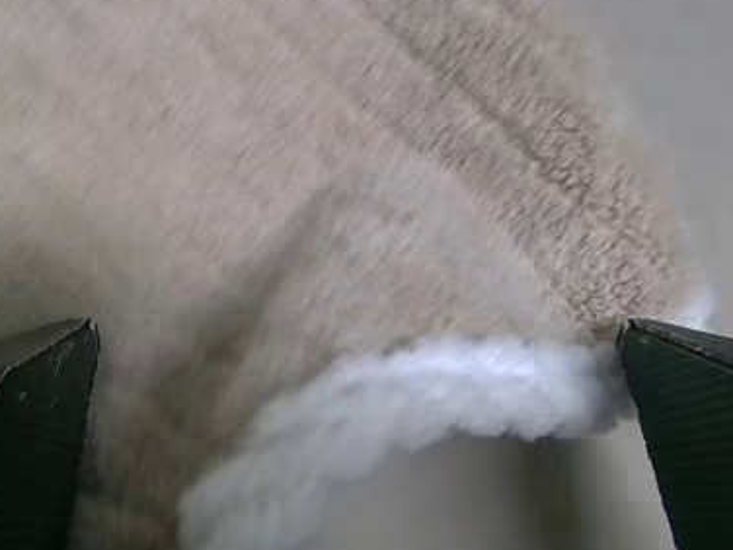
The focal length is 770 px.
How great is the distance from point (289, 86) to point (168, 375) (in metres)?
0.046

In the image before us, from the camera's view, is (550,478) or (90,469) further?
(550,478)

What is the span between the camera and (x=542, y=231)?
0.107 metres

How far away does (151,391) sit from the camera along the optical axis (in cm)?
8.8

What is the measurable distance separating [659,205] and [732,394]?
39 mm

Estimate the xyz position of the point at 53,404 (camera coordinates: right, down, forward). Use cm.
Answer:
(-3.2, 1.3, 7.6)

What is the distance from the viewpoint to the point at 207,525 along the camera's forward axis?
77mm

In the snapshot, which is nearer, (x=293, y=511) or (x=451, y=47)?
(x=293, y=511)

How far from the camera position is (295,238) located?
97 millimetres

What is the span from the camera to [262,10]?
11.3cm

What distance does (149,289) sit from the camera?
94 millimetres

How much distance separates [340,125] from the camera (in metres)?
0.108

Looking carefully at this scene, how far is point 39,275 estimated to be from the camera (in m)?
0.093

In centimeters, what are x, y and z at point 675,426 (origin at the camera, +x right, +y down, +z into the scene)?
(3.5, 1.7, 9.1)

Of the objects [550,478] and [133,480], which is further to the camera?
[550,478]

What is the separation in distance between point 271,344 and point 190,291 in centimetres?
1.3

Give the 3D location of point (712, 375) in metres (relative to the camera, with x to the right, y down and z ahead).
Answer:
(0.036, 0.011, 0.084)

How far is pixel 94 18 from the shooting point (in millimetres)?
105

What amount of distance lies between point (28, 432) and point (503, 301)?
0.059m

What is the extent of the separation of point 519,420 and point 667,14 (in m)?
0.099

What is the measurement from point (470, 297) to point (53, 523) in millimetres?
55
